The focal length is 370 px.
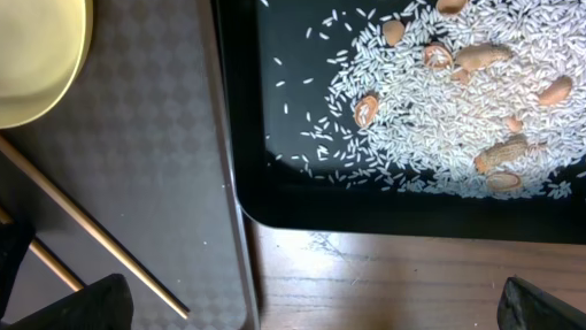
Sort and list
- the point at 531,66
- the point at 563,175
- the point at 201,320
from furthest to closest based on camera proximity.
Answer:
the point at 201,320 → the point at 563,175 → the point at 531,66

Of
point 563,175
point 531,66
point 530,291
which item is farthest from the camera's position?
point 563,175

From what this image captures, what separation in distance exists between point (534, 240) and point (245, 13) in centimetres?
21.9

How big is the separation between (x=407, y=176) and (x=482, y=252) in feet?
0.279

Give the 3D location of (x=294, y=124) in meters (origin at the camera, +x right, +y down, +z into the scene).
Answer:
(0.002, -0.026, 0.247)

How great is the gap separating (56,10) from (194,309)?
24.8cm

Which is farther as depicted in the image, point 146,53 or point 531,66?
point 146,53

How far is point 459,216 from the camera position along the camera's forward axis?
0.777 feet

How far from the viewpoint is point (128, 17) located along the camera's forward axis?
23.9 cm

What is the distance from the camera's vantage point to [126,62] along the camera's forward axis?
25.0cm

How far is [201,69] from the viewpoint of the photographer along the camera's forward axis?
244 mm

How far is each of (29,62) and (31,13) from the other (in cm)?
3.3

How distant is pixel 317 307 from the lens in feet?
1.015

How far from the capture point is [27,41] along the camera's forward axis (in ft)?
0.826

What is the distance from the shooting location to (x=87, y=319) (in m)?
0.083

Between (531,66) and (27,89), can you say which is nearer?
(531,66)

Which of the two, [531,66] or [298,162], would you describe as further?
[298,162]

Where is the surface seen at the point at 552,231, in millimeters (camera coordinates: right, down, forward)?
(159, 41, 219)

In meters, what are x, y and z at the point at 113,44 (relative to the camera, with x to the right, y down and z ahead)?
(-0.116, -0.078, 0.247)

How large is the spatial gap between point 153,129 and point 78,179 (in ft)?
0.267

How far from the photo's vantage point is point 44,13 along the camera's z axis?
0.242 meters

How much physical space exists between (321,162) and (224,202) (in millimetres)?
80

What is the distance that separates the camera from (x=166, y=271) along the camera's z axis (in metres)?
0.316
